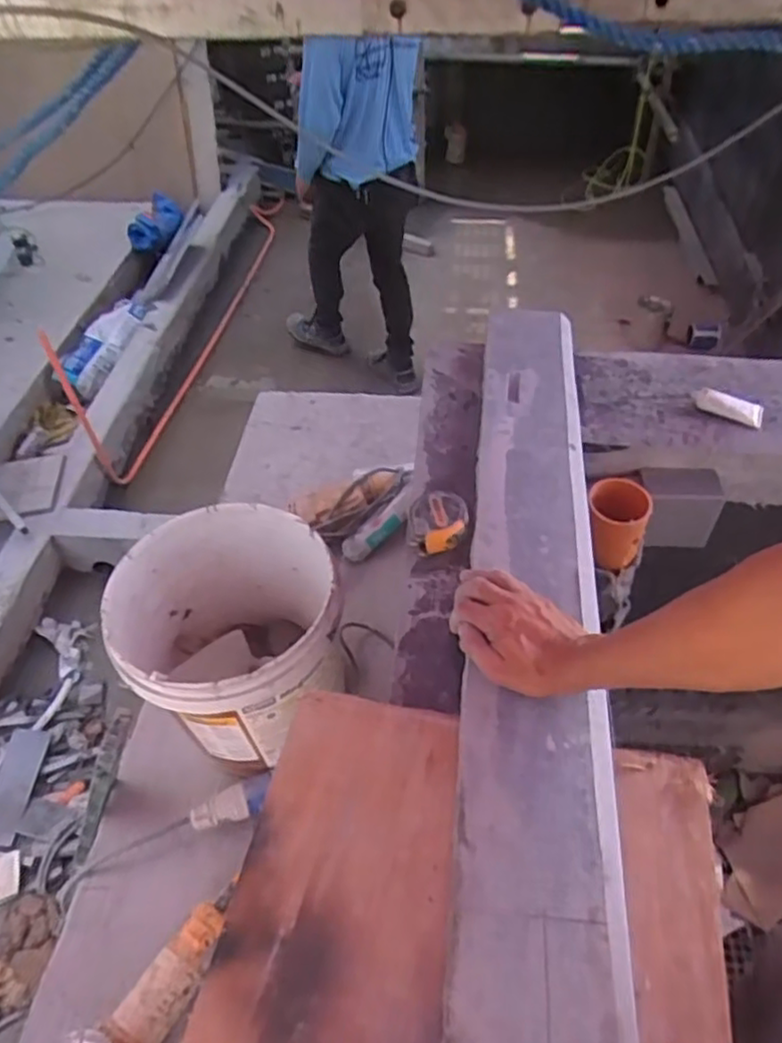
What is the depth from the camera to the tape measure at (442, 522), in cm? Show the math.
Edge pixels: (439, 490), (439, 554)
Real span across the view ≈ 7.4 cm
Span in the image = 554 - 490 = 64 px
Focal length ≈ 690 px
Distance from the camera = focal length * real span / span in the image = 690 * 7.4 / 64 = 79.8 cm
